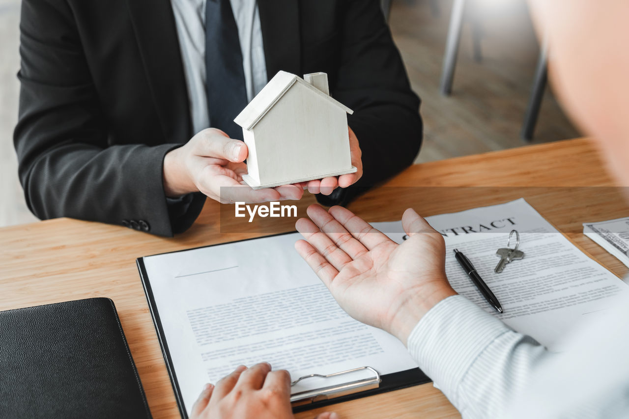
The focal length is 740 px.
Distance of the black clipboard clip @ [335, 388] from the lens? 75 centimetres.
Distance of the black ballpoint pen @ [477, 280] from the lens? 89 centimetres.
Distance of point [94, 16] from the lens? 110 centimetres.
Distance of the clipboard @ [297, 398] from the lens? 74 centimetres.
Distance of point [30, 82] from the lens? 112 centimetres.
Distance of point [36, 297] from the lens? 89 centimetres.
